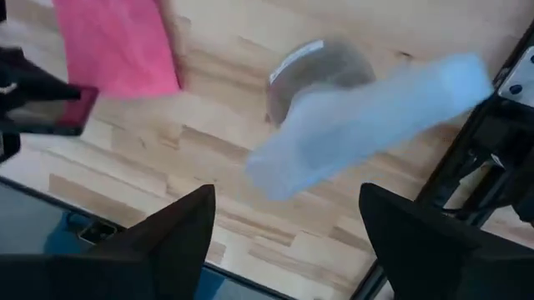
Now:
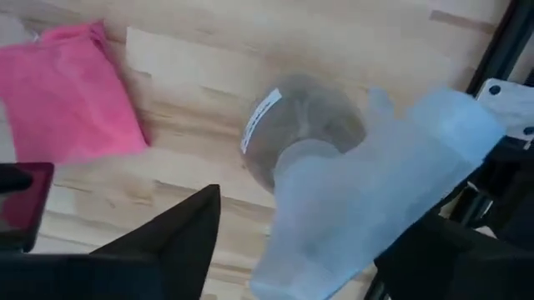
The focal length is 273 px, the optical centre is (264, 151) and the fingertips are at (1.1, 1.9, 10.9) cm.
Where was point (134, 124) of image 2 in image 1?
[170, 66]
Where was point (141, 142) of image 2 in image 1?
[175, 84]
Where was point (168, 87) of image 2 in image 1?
[207, 36]
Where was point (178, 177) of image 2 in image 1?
[205, 124]
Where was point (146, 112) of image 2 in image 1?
[182, 57]
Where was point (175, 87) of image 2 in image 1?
[212, 35]
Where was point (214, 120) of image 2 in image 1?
[244, 70]
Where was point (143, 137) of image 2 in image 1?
[176, 80]
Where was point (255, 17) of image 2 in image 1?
out of view
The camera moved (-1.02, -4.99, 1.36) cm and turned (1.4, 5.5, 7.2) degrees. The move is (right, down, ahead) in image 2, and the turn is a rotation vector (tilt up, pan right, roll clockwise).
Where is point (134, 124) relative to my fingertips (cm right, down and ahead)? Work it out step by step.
Same point in image 1: (170, 66)
Lens distortion: small
Corrected for the turn = (170, 66) rotated by (-1.4, -5.5, -7.2) degrees = (130, 84)
Parallax in y = 84 - 124 = -40 px
Pixels from centre = 84 - 151 = -67 px
Depth = (focal length * move down - pixels from centre * move ahead) / parallax = (273 * (-4.99) - (-67) * 1.36) / (-40) = (-1362.27 - (-91.12)) / (-40) = -1271.15 / (-40) = 31.8 cm
Right of the camera ~ -15.3 cm
Down from the camera ~ -3.1 cm
From the fingertips = (right, down, depth) - fingertips = (-15.3, -3.1, 31.8) - (1.1, 1.9, 10.9) = (-16.4, -5.0, 20.9) cm
Between the fingers? no
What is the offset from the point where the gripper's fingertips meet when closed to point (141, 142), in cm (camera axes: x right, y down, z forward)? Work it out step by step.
Same point in image 1: (175, 84)
Lens distortion: small
Corrected for the turn = (175, 84) rotated by (-1.4, -5.5, -7.2) degrees = (138, 102)
Parallax in y = 102 - 142 = -40 px
Pixels from centre = 102 - 151 = -49 px
Depth = (focal length * move down - pixels from centre * move ahead) / parallax = (273 * (-4.99) - (-49) * 1.36) / (-40) = (-1362.27 - (-66.64)) / (-40) = -1295.63 / (-40) = 32.4 cm
Right of the camera ~ -14.8 cm
Down from the camera ~ -1.1 cm
From the fingertips = (right, down, depth) - fingertips = (-14.8, -1.1, 32.4) - (1.1, 1.9, 10.9) = (-15.9, -3.0, 21.5) cm
Between the fingers? no
